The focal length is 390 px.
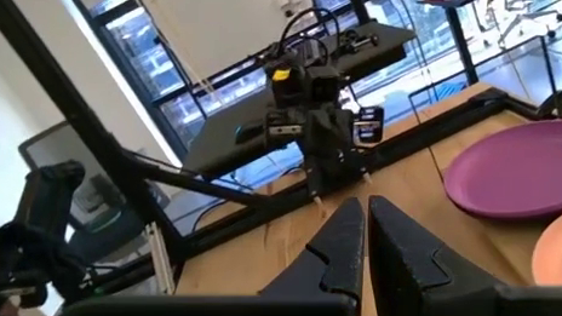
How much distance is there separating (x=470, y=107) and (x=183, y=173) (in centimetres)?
59.8

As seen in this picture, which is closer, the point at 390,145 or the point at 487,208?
the point at 487,208

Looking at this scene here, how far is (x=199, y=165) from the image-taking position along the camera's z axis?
1.152m

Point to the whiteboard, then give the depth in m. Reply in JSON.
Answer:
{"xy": [222, 0], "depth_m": 3.012}

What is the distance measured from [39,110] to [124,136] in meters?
0.623

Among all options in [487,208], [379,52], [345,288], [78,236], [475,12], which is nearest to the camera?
[345,288]

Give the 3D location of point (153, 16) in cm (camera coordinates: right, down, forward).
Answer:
(-95.5, -107.4, 305.1)

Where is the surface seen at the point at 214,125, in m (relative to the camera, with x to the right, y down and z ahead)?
(-0.236, -0.121, 1.475)

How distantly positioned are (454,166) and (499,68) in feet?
9.395

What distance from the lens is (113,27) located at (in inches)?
132.49

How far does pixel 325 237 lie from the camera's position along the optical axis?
0.078m

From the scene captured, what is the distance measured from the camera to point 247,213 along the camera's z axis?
2.776 ft

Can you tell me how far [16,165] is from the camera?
292.0 cm

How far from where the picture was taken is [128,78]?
3519 mm

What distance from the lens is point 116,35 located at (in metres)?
3.390

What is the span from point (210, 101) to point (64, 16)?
125.8cm

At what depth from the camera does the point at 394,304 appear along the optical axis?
74 mm

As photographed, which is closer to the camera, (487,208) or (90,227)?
(487,208)
